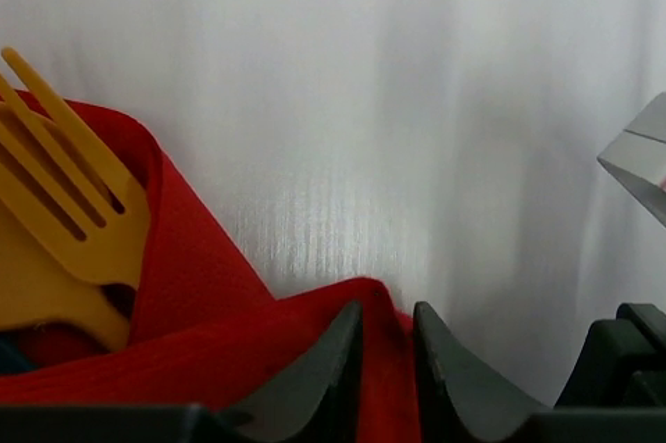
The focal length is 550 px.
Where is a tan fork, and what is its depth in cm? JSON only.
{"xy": [95, 236], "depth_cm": 10.5}
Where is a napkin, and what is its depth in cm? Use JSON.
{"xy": [212, 335], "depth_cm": 10.6}
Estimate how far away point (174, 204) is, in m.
0.110
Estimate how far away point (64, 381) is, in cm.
8.8
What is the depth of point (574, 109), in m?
0.185
